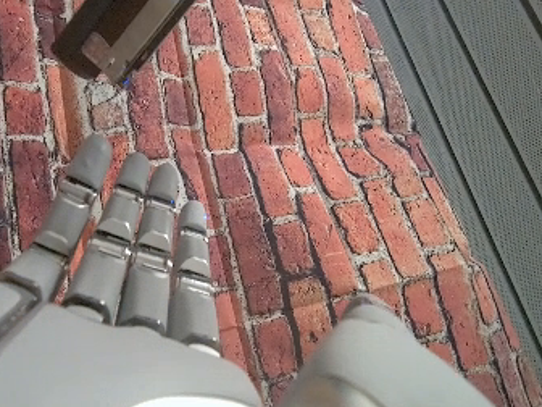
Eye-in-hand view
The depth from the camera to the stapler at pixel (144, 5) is 0.17 m.
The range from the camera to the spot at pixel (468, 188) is 1.55 m.
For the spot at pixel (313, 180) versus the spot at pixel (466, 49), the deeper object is the spot at pixel (466, 49).
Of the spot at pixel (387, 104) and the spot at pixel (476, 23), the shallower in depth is the spot at pixel (387, 104).
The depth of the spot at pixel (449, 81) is 1.56 m.
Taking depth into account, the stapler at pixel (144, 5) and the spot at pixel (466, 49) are 1.55 m apart.
